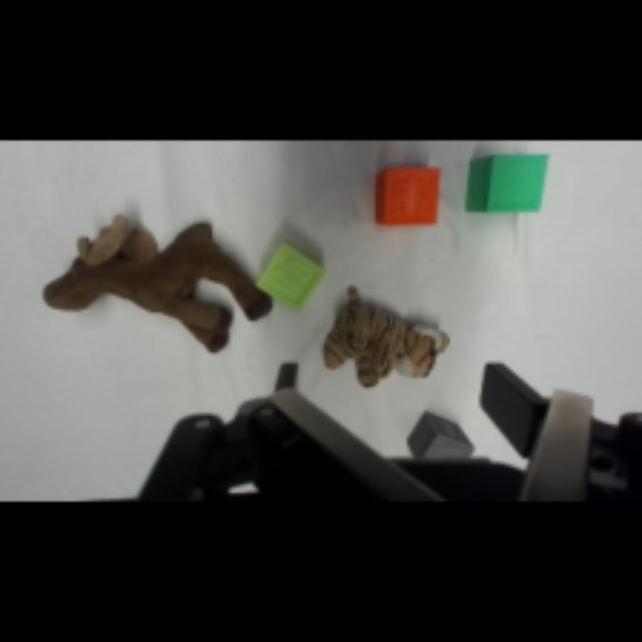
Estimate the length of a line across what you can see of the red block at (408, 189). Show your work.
True span ~ 5.4 cm
Edge pixels: (408, 167), (408, 224)
Span in pixels = 224 - 167 = 57 px
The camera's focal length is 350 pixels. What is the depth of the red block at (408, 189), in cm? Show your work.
Distance = focal length * true span / span in pixels = 350 * 5.4 / 57 = 33.2 cm
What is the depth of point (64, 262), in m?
0.398
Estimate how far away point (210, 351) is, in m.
0.419
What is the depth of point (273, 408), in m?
0.105
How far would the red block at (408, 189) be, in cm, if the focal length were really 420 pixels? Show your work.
Distance = focal length * true span / span in pixels = 420 * 5.4 / 57 = 39.8 cm
